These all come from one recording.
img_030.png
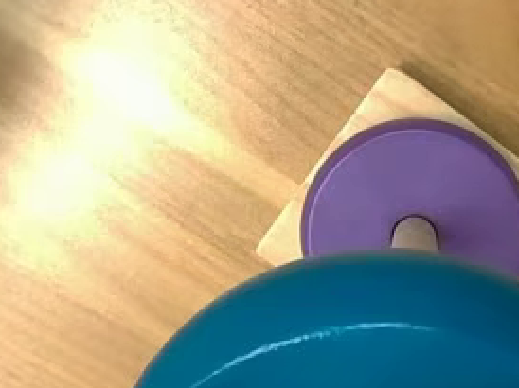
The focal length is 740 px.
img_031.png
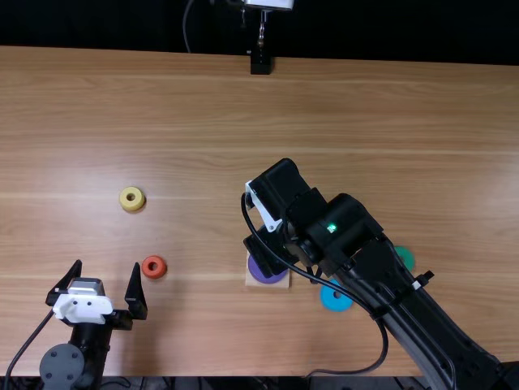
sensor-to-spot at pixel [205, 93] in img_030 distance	11.2 in
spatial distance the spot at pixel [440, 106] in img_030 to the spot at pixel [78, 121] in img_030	5.5 in
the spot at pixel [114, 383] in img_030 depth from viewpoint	12.2 in
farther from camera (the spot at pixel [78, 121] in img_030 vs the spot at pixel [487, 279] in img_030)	The spot at pixel [78, 121] in img_030
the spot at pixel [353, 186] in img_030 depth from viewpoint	9.4 in
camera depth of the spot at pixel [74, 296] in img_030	12.1 in
